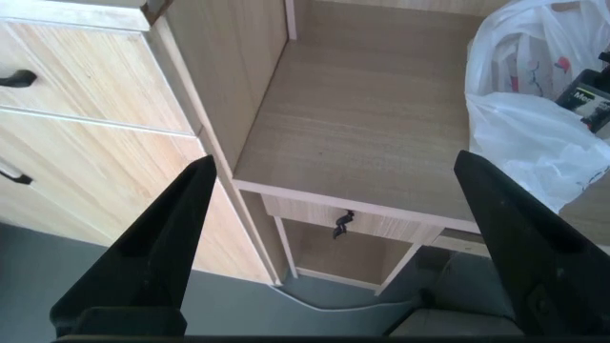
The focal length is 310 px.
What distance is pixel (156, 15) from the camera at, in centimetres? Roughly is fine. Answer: 24 centimetres.
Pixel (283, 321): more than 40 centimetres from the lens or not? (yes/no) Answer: Yes.
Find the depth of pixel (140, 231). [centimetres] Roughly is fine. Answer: 9 centimetres.
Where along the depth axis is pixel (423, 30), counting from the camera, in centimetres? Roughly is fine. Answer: 63 centimetres.
